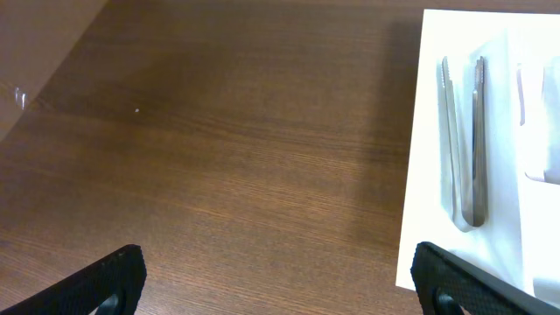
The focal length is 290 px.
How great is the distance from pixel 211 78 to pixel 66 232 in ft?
0.909

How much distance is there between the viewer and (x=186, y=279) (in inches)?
11.81

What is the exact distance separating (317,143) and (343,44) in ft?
0.562

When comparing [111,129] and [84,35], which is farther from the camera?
[84,35]

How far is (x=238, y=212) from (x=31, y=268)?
10.04 inches

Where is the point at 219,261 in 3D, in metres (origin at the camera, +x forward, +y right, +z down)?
(0.304, -0.067, 0.110)

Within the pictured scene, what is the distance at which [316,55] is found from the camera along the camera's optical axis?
0.415 m

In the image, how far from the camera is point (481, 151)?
1.017ft

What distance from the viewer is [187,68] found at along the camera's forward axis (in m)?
0.443

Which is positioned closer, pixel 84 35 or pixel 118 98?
pixel 118 98

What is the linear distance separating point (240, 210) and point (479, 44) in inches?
13.91

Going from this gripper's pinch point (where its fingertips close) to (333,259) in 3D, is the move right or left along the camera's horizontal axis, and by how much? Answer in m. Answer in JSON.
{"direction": "right", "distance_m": 0.054}

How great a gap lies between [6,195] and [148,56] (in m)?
0.282

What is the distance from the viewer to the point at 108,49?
1.623 ft

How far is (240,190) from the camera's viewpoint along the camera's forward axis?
0.337 meters

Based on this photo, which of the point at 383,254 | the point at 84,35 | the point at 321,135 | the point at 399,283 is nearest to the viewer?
the point at 399,283

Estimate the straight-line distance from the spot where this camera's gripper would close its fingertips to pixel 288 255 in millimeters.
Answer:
212

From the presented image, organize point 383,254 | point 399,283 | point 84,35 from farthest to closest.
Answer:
point 84,35
point 383,254
point 399,283

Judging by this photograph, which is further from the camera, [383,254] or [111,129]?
[111,129]

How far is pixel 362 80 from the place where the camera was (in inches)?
15.06

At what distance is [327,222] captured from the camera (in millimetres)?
305

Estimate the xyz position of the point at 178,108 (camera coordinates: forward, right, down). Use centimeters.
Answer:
(40.8, -14.7, -7.1)

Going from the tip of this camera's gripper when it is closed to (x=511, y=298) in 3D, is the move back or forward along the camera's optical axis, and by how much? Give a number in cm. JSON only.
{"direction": "back", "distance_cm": 3.6}

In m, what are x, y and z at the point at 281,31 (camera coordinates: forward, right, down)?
(0.450, 0.000, -0.201)

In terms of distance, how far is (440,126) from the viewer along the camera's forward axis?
0.334 metres

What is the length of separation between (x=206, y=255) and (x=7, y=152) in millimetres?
365

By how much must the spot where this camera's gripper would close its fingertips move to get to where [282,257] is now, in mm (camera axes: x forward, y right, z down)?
(200, 2, 70)
